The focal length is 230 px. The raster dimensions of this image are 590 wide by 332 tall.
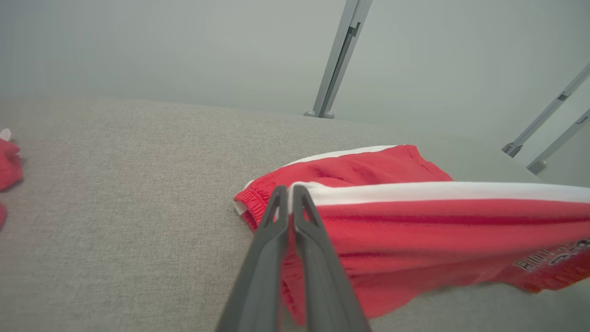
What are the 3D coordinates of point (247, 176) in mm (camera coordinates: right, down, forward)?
(-57, 1, 261)

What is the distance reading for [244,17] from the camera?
20.93 inches

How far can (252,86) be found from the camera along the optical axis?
0.650 meters

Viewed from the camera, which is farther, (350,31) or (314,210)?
(350,31)

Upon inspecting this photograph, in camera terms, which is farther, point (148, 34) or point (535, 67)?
point (535, 67)

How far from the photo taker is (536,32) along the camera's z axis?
688 millimetres

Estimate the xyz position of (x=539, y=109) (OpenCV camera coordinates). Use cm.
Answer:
(105.0, -28.7, 92.9)

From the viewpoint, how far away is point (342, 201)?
0.362ft

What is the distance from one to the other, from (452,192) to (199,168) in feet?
0.770

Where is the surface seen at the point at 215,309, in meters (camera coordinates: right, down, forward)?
(-0.059, 0.097, 0.161)

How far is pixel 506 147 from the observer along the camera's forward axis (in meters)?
1.068

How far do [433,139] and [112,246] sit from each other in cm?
55.8

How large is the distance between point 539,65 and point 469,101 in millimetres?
273

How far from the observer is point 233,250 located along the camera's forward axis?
19.4 cm

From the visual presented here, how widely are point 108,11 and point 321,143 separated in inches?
21.85

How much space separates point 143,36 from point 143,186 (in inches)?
19.32

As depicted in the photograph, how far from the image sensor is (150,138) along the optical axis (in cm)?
27.9

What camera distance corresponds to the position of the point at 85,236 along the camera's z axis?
0.571ft

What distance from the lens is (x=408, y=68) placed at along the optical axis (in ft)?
2.331

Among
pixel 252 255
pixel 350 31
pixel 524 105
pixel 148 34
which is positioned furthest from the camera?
pixel 524 105

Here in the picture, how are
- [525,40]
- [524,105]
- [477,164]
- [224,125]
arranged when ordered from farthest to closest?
1. [524,105]
2. [525,40]
3. [477,164]
4. [224,125]

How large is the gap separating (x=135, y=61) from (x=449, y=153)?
2.447 feet

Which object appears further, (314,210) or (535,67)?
(535,67)
